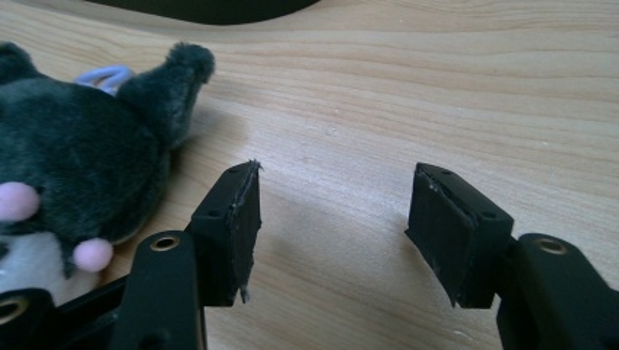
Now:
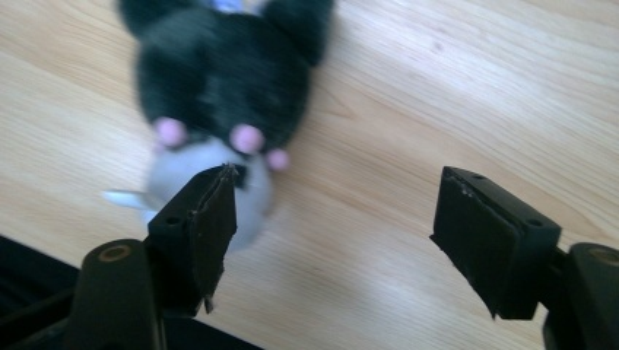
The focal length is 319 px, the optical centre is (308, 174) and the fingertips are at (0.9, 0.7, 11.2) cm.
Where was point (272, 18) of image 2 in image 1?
[122, 95]
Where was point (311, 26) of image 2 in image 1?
[159, 98]
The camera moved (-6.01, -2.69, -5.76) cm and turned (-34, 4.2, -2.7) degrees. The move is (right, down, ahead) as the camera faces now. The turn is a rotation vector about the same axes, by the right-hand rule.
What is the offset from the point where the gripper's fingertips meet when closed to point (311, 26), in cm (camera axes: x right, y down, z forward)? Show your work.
In image 1: (159, 98)
Lens distortion: small
Corrected for the turn = (159, 98) rotated by (34, -4.2, 2.7) degrees = (62, -200)
Disparity in x = 62 − 311 = -249 px
Pixels from centre = 62 − 308 = -246 px
Depth = (focal length × move right − pixels from centre × move ahead) ÷ disparity = (319 × (-6.01) − (-246) × (-5.76)) ÷ (-249) = (-1917.19 − 1416.96) ÷ (-249) = -3334.15 ÷ (-249) = 13.4 cm
Right of the camera = (x − centre x) × depth ÷ focal length = (311 − 308) × 13.4 ÷ 319 = 0.1 cm
Down from the camera = (y − centre y) × depth ÷ focal length = (26 − 174) × 13.4 ÷ 319 = -6.2 cm
From the fingertips = (right, down, depth) − fingertips = (0.1, -6.2, 13.4) − (0.9, 0.7, 11.2) = (-0.8, -6.9, 2.2) cm
Between the fingers? no
